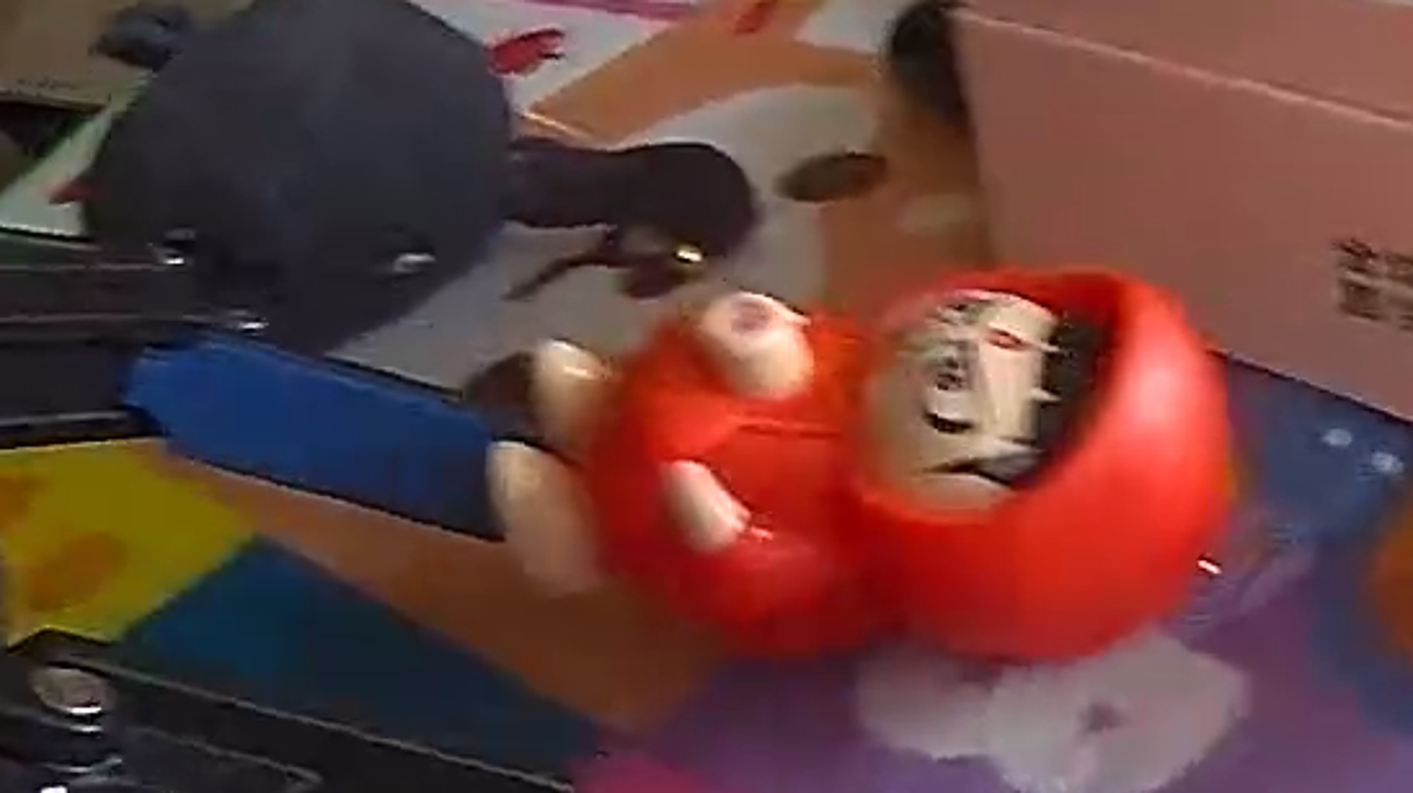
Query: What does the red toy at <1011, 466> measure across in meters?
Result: 0.040
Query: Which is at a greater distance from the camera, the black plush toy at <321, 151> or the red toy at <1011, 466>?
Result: black plush toy
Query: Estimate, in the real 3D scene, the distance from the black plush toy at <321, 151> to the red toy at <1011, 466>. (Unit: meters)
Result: 0.178
